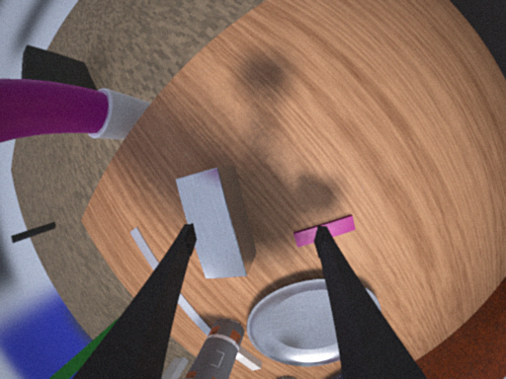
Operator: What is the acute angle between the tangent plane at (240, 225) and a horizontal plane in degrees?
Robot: 90
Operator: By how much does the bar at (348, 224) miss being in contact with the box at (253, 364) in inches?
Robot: 9.2
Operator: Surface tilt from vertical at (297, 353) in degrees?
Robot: 68
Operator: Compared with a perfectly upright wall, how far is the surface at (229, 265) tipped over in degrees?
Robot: 90
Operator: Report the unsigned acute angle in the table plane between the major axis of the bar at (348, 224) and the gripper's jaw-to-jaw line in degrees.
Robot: 20
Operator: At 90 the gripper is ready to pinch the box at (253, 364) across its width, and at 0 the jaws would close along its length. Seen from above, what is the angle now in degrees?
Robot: 49
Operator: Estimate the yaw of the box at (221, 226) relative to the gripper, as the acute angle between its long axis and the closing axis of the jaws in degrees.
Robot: 76
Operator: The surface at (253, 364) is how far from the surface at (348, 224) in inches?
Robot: 12.1
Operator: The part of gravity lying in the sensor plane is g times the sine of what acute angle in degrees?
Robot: 14
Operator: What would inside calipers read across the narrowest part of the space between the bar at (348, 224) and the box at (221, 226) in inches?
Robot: 2.0
